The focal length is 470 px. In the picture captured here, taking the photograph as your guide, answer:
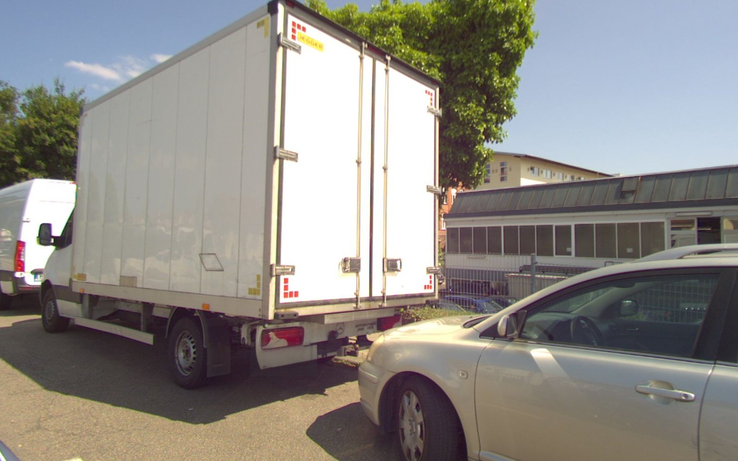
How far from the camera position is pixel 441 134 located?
214 inches

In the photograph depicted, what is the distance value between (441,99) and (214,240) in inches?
116

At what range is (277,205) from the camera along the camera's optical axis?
11.8 feet

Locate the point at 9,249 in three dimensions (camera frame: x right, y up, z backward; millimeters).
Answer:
(-6974, -346, -9189)

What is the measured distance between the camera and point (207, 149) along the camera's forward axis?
4.25 meters

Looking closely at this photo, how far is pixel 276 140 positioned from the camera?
11.9 ft

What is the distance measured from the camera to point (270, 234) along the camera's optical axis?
3594 millimetres

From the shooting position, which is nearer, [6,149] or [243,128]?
[243,128]

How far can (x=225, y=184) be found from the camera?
404 centimetres

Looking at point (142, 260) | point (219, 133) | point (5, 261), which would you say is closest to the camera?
point (219, 133)

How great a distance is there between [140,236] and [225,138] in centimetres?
172

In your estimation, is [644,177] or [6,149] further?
[644,177]

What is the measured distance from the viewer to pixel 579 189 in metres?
29.3

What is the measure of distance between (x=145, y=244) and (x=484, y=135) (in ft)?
16.9

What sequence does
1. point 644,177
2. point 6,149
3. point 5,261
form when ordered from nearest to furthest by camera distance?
1. point 5,261
2. point 6,149
3. point 644,177

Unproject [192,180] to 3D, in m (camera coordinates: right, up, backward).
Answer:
(-1.65, 0.45, -4.39)

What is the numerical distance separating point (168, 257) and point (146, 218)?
27.6 inches

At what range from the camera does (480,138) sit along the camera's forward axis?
24.4 feet

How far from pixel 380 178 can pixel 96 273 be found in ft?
12.4

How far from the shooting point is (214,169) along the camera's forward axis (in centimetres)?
415

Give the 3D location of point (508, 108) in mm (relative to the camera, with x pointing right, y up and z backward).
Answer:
(2334, 1990, -7877)

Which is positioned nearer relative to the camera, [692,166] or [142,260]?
[142,260]

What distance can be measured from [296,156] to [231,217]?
2.50 ft
